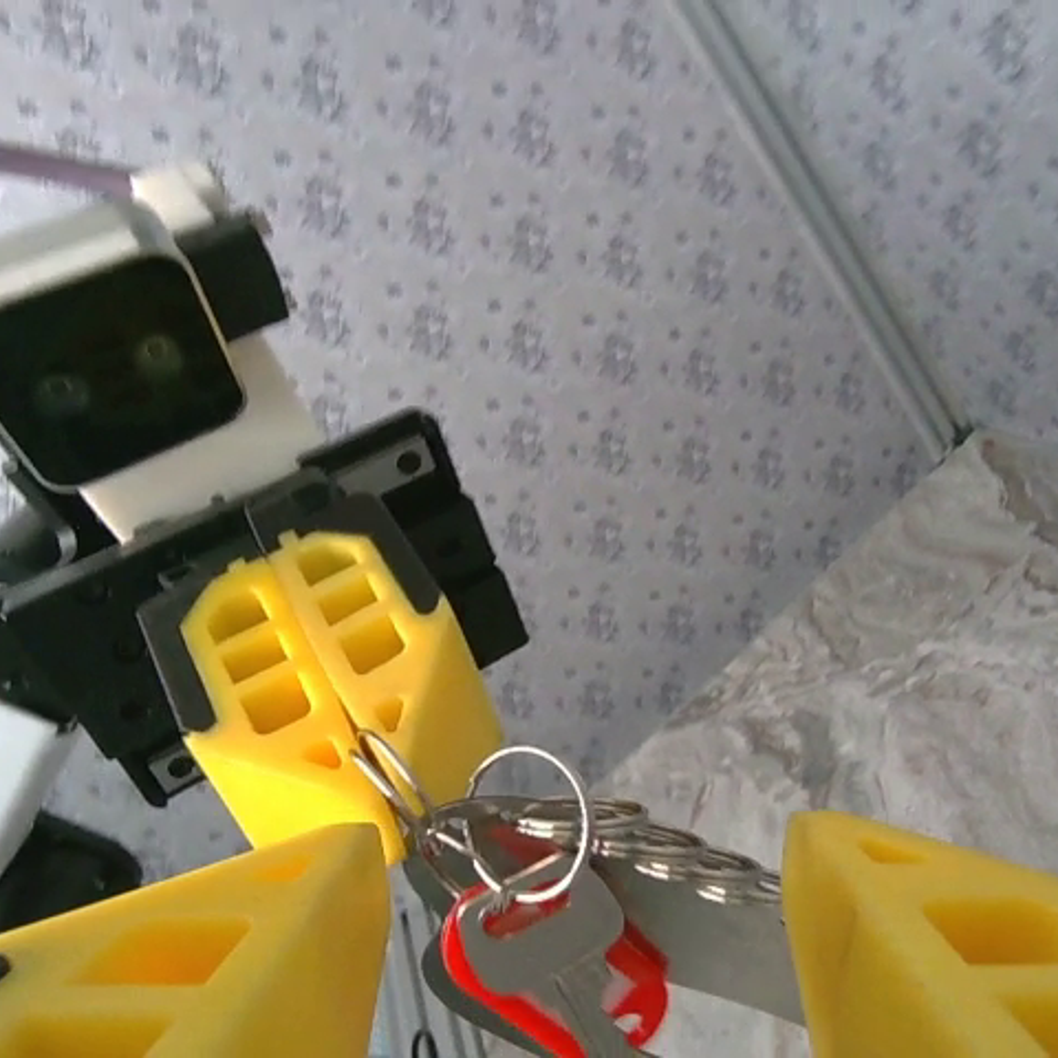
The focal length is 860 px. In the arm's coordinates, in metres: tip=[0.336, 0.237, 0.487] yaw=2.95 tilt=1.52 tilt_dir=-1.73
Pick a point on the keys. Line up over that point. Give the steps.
Keys: pixel (527, 966)
Spot straight below the gripper: below the picture
Offset right in the picture ≈ -0.032 m
Offset up in the picture ≈ 0.018 m
Picture right, in the arm's axes = (cos(yaw), sin(yaw)) = (cos(2.95), sin(2.95)) = (-0.982, 0.190)
Picture up, in the arm's axes = (-sin(yaw), cos(yaw)) = (-0.190, -0.982)
Move = offset right × picture right + offset up × picture up = -0.032 × (-0.982, 0.190) + 0.018 × (-0.190, -0.982) = (0.028, -0.024) m
Target = tip + move = (0.336, 0.237) + (0.028, -0.024) = (0.364, 0.213) m
Length of the move = √(0.028² + (-0.024)²) = 0.037 m
Lined up before moving (within 0.02 m)? 0.037 ≥ 0.02, so no
